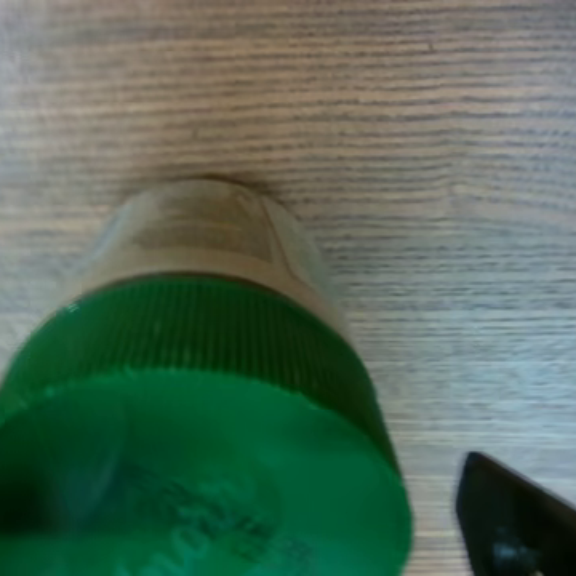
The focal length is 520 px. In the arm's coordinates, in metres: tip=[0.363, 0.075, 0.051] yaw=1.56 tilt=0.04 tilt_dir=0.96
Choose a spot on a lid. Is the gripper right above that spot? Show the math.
Lid: at (180, 432)
Where the gripper would land: (224, 311)
Offset right in the image ≈ -0.006 m
Offset up in the image ≈ 0.030 m, ignoring height (the point only appears below the landing spot because of the viewpoint)
Image right, in the arm's axes = (cos(yaw), sin(yaw)) = (cos(1.56), sin(1.56)) = (0.011, 1.000)
Image up, in the arm's axes = (-sin(yaw), cos(yaw)) = (-1.000, 0.011)
Move = offset right × image right + offset up × image up = -0.006 × (0.011, 1.000) + 0.030 × (-1.000, 0.011) = (-0.030, -0.006) m
New position = tip + move = (0.363, 0.075) + (-0.030, -0.006) = (0.333, 0.069) m
Distance to move = √((-0.030)² + (-0.006)²) = 0.031 m
Lined up (within 0.02 m)? 0.031 ≥ 0.02, so no
